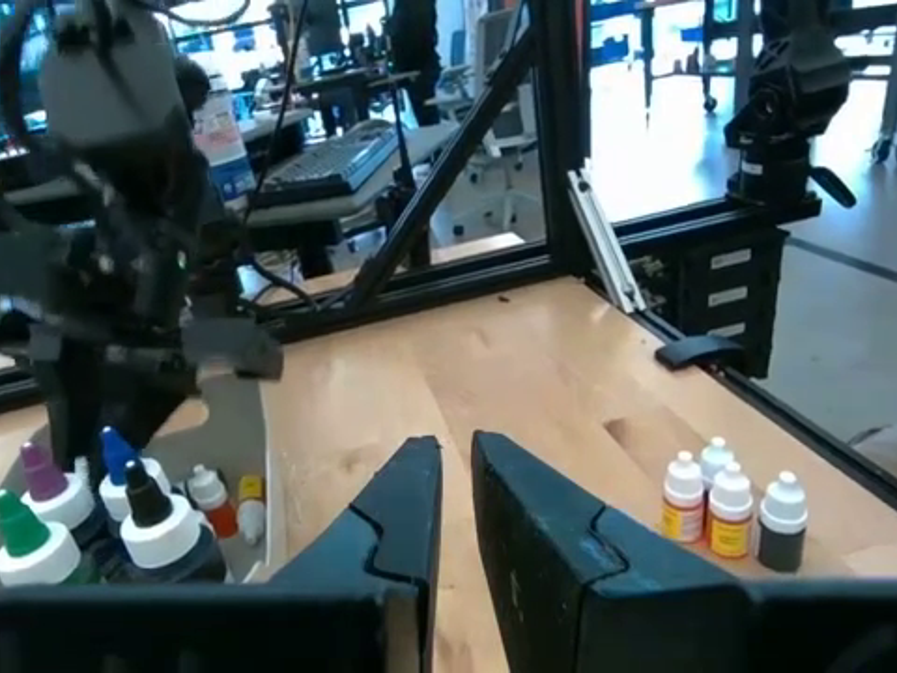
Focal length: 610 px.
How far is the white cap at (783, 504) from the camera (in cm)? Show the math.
Physical span ≈ 2.8 cm
Opposite edges: (783, 472), (783, 533)
Span in pixels = 533 - 472 = 61 px
Depth = focal length × physical span / span in pixels = 610 × 2.8 / 61 = 28.0 cm
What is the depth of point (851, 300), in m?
1.98
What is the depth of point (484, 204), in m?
3.21
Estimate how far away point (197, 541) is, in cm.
23.8
